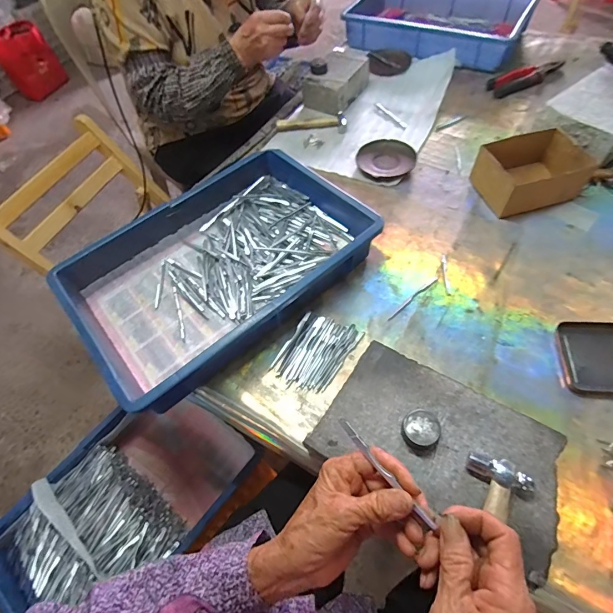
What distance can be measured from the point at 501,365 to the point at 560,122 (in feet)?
1.659

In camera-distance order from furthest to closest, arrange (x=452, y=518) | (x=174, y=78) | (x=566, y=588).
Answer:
1. (x=174, y=78)
2. (x=566, y=588)
3. (x=452, y=518)

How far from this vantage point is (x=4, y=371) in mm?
1299

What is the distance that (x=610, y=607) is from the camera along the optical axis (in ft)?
1.207

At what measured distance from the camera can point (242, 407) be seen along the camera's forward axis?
1.667ft

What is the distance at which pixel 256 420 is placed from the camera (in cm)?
49.7

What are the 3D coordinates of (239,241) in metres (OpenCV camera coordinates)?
(-0.115, -0.111, 0.643)

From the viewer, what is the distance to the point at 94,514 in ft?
2.153

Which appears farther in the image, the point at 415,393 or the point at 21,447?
the point at 21,447

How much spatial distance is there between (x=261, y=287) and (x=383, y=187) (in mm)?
321

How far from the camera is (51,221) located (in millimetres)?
919

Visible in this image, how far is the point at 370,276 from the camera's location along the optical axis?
0.606 meters

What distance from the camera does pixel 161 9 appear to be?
2.510 feet

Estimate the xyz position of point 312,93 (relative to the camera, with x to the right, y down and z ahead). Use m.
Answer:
(0.013, -0.485, 0.857)

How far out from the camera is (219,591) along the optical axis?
11.29 inches

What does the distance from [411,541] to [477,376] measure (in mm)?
283

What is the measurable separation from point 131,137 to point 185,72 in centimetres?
31.5

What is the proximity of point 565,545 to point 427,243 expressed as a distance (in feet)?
1.423

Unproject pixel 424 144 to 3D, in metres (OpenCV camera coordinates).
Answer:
(0.249, -0.342, 0.795)

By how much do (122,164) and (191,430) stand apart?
2.481ft

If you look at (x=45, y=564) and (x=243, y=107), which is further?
(x=243, y=107)

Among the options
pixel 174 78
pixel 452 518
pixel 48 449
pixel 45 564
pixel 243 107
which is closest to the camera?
pixel 452 518

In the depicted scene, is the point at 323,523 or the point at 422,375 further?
the point at 422,375
